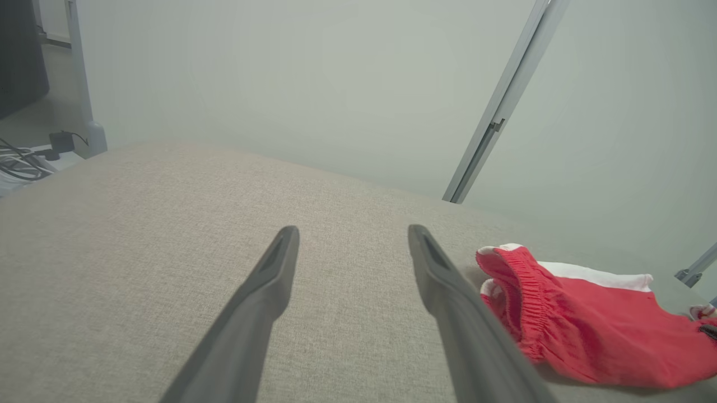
Which of pixel <199, 245> and pixel <298, 73> is at the front, depth-wise?

Pixel <199, 245> is closer to the camera.

Which is nearer to us in this shot, pixel <514, 229> or pixel <572, 134>?

Pretty sure it's pixel <514, 229>.

How far into the scene is pixel <171, 183>, counting from the camera? I need it in cm.

It's roughly 31.4 cm from the lens.

Checking: how far is pixel <171, 183> from pixel <572, 134>? I need it in cm.

About 89.8 cm apart.

Estimate the camera's range to pixel <317, 261>. I need it in cm.

The depth is 26.0 cm.

What is the depth value of pixel <383, 191>? I need it in cm.

The camera is 44.3 cm from pixel <383, 191>.

Estimate the real-world distance between pixel <514, 229> and pixel <298, 73>. I need it in cm.

Straight line: 55.4 cm.

